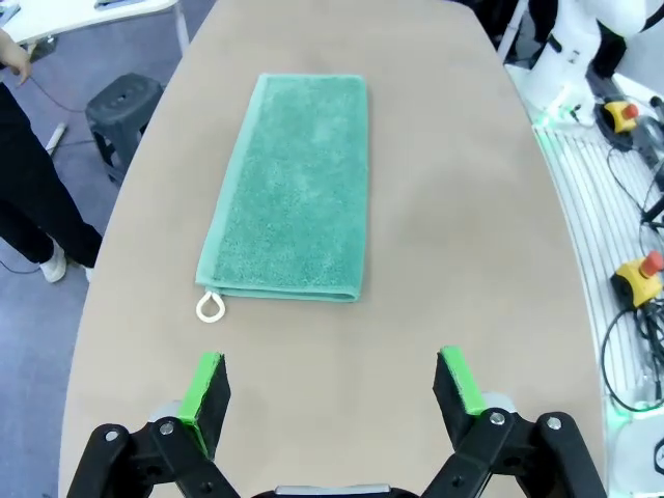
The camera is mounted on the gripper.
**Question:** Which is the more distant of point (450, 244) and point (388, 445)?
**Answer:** point (450, 244)

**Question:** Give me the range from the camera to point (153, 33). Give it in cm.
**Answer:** about 214.3 cm

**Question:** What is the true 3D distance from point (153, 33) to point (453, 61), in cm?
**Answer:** about 246.9 cm

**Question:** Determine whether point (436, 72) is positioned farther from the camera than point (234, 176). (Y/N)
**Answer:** Y

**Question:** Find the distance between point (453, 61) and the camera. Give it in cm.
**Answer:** about 59.9 cm

